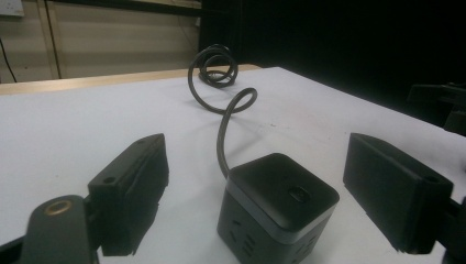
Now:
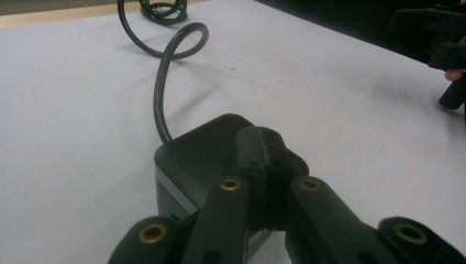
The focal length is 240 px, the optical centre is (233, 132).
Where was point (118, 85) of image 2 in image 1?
[183, 130]
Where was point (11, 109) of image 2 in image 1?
[112, 140]
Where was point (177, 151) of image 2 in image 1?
[243, 172]
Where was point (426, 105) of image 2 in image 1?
[454, 168]
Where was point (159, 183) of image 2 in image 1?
[229, 194]
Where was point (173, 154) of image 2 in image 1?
[240, 174]
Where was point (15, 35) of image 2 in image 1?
[113, 90]
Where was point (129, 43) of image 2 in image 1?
[190, 99]
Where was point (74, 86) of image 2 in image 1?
[152, 128]
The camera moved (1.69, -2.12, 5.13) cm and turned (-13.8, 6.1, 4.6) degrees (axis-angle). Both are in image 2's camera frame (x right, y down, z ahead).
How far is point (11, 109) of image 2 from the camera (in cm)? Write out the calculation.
In image 1: (112, 140)
Lens distortion: small
Without the rotation = (112, 140) rotated by (13.8, -6.1, -4.6) degrees = (74, 92)
Shift in x = 74 - 11 = 63 px
Pixels from centre = 74 - 233 = -159 px
Depth = (focal length * move right - pixels from centre * move ahead) / shift = (240 * 1.69 - (-159) * 5.13) / 63 = (405.6 - (-815.67)) / 63 = 1221.27 / 63 = 19.4 cm
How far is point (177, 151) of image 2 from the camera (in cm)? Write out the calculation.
In image 1: (243, 172)
Lens distortion: small
Without the rotation = (243, 172) rotated by (13.8, -6.1, -4.6) degrees = (218, 114)
Shift in x = 218 - 177 = 41 px
Pixels from centre = 218 - 233 = -15 px
Depth = (focal length * move right - pixels from centre * move ahead) / shift = (240 * 1.69 - (-15) * 5.13) / 41 = (405.6 - (-76.95)) / 41 = 482.55 / 41 = 11.8 cm
